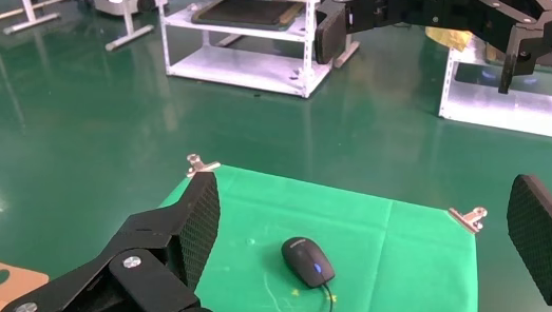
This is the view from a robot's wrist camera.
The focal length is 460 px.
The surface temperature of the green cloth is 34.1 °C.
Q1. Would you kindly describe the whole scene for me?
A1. A dark computer mouse rests on a bright green cloth that has metal clips at its far corners. Black gripper jaws reach in from the sides, and another black robotic arm is visible at the top. Behind them, white shelving units stand on a shiny green floor.

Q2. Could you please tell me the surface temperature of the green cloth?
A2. 34.1 °C

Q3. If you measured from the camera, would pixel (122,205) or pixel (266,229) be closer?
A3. pixel (266,229)

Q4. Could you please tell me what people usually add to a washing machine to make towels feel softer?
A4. Fabric softener

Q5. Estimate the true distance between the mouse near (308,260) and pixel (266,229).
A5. 129 mm

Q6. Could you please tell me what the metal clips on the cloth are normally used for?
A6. They are normally used to hold sheets of material firmly in place.

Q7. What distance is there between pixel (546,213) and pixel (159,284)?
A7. 104 mm

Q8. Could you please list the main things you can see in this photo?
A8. Mouse, green cloth, metal clips, white shelves, robot grippers

